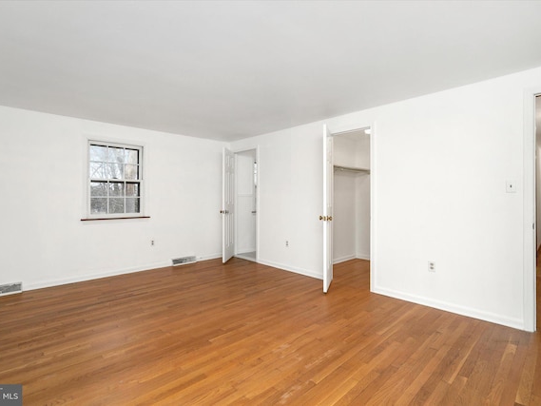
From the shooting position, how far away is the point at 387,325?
2828 millimetres

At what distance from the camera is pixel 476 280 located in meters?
3.06

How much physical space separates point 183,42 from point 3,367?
9.17 feet

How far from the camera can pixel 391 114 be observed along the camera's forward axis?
367cm

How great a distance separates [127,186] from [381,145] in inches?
161

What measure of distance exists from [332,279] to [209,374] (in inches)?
110

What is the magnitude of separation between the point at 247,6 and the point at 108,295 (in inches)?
144

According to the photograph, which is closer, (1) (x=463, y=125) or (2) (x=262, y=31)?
(2) (x=262, y=31)

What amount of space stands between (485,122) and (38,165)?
5550mm

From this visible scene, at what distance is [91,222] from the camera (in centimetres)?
435

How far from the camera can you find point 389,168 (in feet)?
12.1

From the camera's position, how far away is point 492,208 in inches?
117

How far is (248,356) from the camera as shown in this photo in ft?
7.42

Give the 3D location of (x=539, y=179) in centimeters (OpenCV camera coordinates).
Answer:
(699, -62, 766)

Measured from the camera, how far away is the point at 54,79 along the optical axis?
9.20ft

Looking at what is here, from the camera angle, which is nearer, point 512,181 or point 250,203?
point 512,181

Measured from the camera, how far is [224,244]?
544cm

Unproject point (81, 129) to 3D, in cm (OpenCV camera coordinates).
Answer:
(-290, -112, 425)

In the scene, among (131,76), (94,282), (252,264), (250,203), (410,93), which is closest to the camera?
(131,76)

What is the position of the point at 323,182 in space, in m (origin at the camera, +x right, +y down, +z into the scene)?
(0.75, -0.30, 4.07)

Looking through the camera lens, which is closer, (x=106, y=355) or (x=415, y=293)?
(x=106, y=355)

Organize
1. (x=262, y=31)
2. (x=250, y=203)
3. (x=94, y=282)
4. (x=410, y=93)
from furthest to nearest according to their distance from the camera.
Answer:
(x=250, y=203) → (x=94, y=282) → (x=410, y=93) → (x=262, y=31)

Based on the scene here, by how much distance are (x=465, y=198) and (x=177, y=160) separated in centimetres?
452
